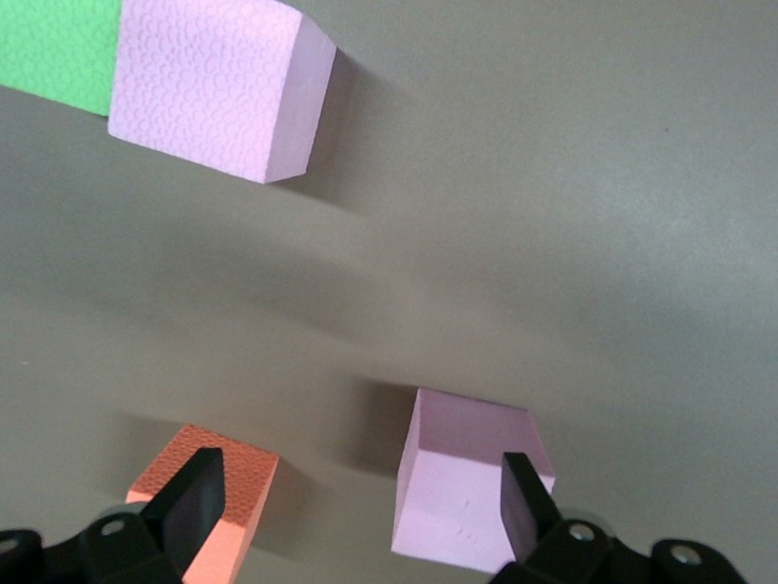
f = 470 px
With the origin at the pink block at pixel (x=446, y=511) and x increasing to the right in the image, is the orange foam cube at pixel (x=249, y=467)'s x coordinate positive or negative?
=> negative
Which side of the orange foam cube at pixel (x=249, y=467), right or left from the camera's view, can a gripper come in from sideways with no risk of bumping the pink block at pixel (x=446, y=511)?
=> left
